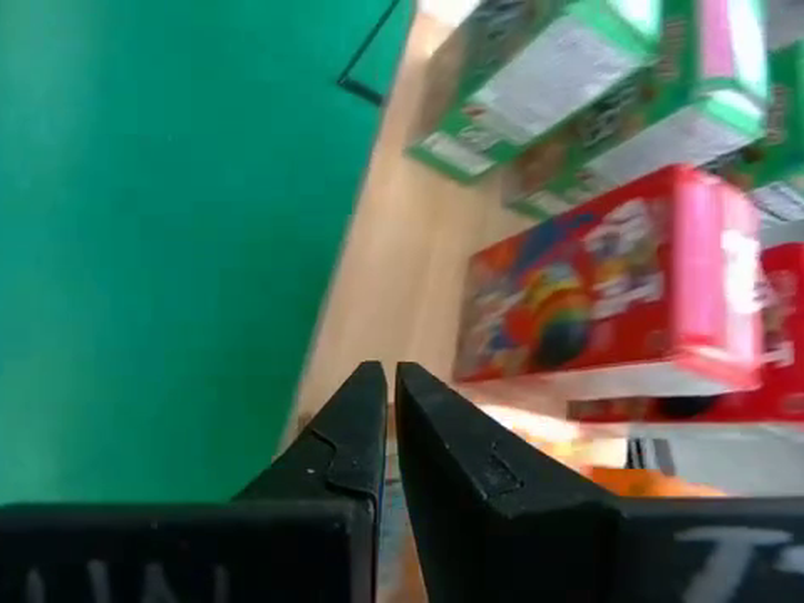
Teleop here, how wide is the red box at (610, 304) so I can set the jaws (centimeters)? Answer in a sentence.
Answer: To fit around the red box at (610, 304), the fingers should spread 7.9 cm.
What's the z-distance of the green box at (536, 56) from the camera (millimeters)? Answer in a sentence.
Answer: In camera coordinates, the green box at (536, 56) has a depth of 209 mm.
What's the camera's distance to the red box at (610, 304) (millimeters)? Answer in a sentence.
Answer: The red box at (610, 304) sits 196 mm from the camera.
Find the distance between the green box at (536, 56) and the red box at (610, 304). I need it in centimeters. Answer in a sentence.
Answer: The straight-line distance between the green box at (536, 56) and the red box at (610, 304) is 9.9 cm.
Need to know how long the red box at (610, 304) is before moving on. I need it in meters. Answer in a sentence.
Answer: End to end, the red box at (610, 304) spans about 0.126 m.
